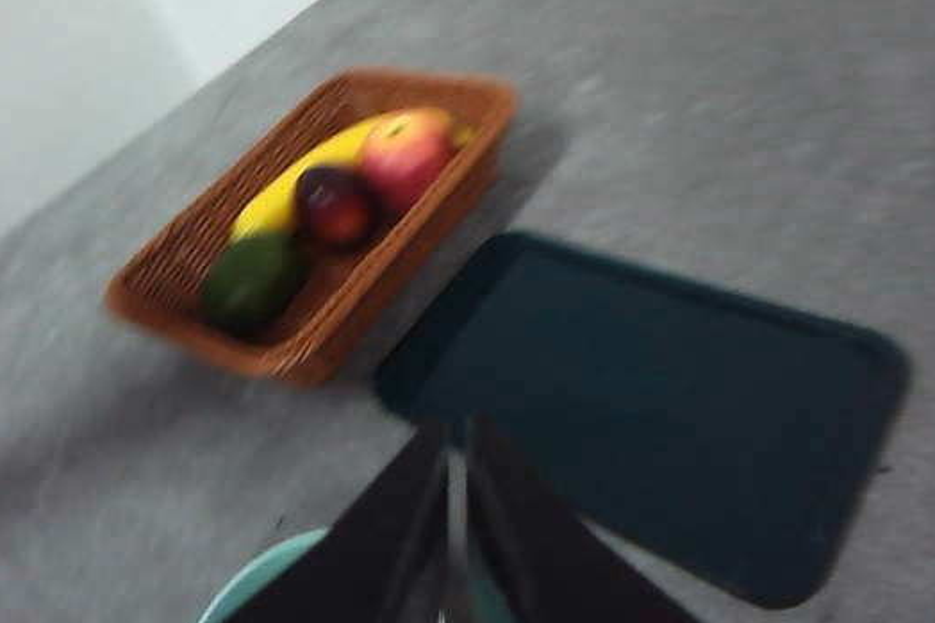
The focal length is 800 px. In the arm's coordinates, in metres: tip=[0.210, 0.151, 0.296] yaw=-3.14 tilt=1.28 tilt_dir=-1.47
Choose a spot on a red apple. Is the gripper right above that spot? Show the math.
Red apple: pixel (405, 152)
Going straight down, the gripper lands: below the picture
Offset right in the picture ≈ -0.093 m
Offset up in the picture ≈ 0.396 m
Picture right, in the arm's axes = (cos(yaw), sin(yaw)) = (cos(-3.14), sin(-3.14)) = (-1.000, -0.002)
Picture up, in the arm's axes = (-sin(yaw), cos(yaw)) = (0.002, -1.000)
Move = offset right · picture right + offset up · picture up = -0.093 · (-1.000, -0.002) + 0.396 · (0.002, -1.000) = (0.094, -0.396) m
Target = tip + move = (0.210, 0.151) + (0.094, -0.396) = (0.304, -0.245) m
Length of the move = √(0.094² + (-0.396)²) = 0.407 m
Lined up (within 0.02 m)? 0.407 ≥ 0.02, so no
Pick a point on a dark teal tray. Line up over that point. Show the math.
Dark teal tray: pixel (707, 420)
Going straight down, the gripper lands: below the picture
Offset right in the picture ≈ 0.055 m
Offset up in the picture ≈ 0.195 m
Picture right, in the arm's axes = (cos(yaw), sin(yaw)) = (cos(-3.14), sin(-3.14)) = (-1.000, -0.002)
Picture up, in the arm's axes = (-sin(yaw), cos(yaw)) = (0.002, -1.000)
Move = offset right · picture right + offset up · picture up = 0.055 · (-1.000, -0.002) + 0.195 · (0.002, -1.000) = (-0.055, -0.195) m
Target = tip + move = (0.210, 0.151) + (-0.055, -0.195) = (0.155, -0.044) m
Length of the move = √((-0.055)² + (-0.195)²) = 0.203 m
Lined up before the move (within 0.02 m)? 0.203 ≥ 0.02, so no
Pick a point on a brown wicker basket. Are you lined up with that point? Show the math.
Brown wicker basket: pixel (306, 345)
Going straight down, the gripper lands: below the picture
Offset right in the picture ≈ -0.153 m
Offset up in the picture ≈ 0.248 m
Picture right, in the arm's axes = (cos(yaw), sin(yaw)) = (cos(-3.14), sin(-3.14)) = (-1.000, -0.002)
Picture up, in the arm's axes = (-sin(yaw), cos(yaw)) = (0.002, -1.000)
Move = offset right · picture right + offset up · picture up = -0.153 · (-1.000, -0.002) + 0.248 · (0.002, -1.000) = (0.153, -0.248) m
Target = tip + move = (0.210, 0.151) + (0.153, -0.248) = (0.363, -0.097) m
Length of the move = √(0.153² + (-0.248)²) = 0.291 m
Lined up (within 0.02 m)? 0.291 ≥ 0.02, so no
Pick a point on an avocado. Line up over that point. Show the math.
Avocado: pixel (257, 274)
Going straight down, the gripper lands: below the picture
Offset right in the picture ≈ -0.205 m
Offset up in the picture ≈ 0.335 m
Picture right, in the arm's axes = (cos(yaw), sin(yaw)) = (cos(-3.14), sin(-3.14)) = (-1.000, -0.002)
Picture up, in the arm's axes = (-sin(yaw), cos(yaw)) = (0.002, -1.000)
Move = offset right · picture right + offset up · picture up = -0.205 · (-1.000, -0.002) + 0.335 · (0.002, -1.000) = (0.206, -0.335) m
Target = tip + move = (0.210, 0.151) + (0.206, -0.335) = (0.416, -0.184) m
Length of the move = √(0.206² + (-0.335)²) = 0.393 m
Lined up before the move (within 0.02 m)? 0.393 ≥ 0.02, so no
